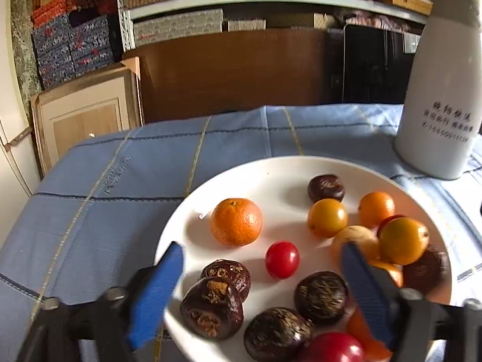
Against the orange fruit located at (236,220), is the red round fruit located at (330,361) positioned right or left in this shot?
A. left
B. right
B
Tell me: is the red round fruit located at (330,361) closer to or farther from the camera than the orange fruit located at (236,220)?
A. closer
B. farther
A
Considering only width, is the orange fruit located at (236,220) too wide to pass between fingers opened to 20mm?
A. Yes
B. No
A
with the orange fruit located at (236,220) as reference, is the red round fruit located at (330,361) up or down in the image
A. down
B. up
A
